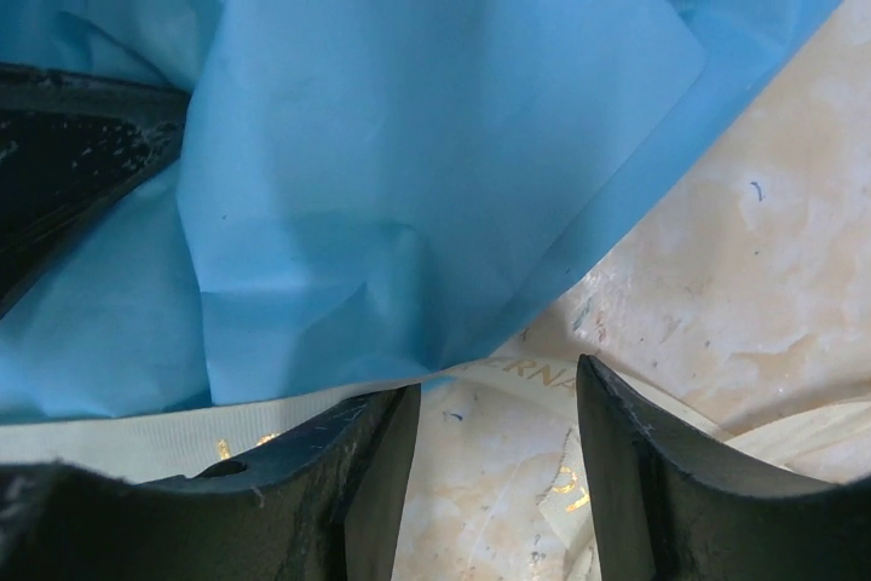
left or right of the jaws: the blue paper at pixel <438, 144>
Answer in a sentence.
The lateral correction needed for the blue paper at pixel <438, 144> is to the left.
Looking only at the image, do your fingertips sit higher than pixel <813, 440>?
Yes.
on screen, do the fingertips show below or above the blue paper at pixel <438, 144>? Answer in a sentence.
The fingertips appear below the blue paper at pixel <438, 144> in the 2D image.
